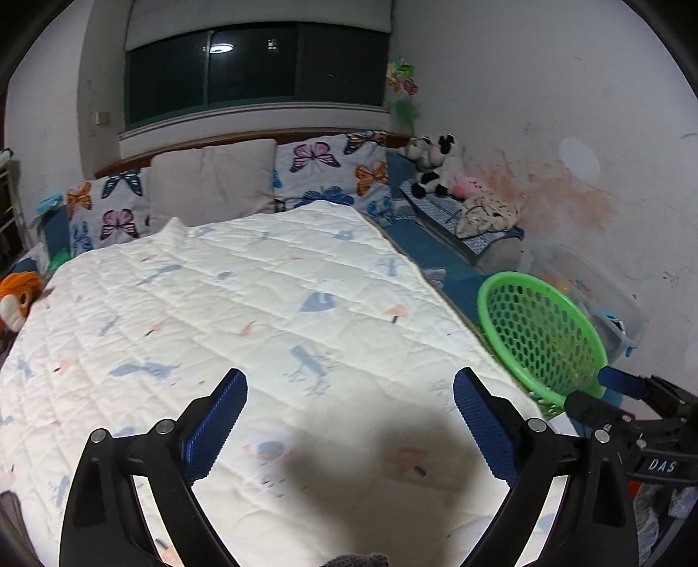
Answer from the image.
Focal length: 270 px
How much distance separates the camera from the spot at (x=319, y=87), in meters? 1.557 m
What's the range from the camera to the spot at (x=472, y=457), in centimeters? 18.5 cm
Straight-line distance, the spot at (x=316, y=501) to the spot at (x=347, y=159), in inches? 48.0 in
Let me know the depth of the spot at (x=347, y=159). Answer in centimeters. 110.1 cm
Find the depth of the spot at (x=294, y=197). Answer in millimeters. 1086 mm
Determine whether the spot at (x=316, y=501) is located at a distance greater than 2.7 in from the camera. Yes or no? yes
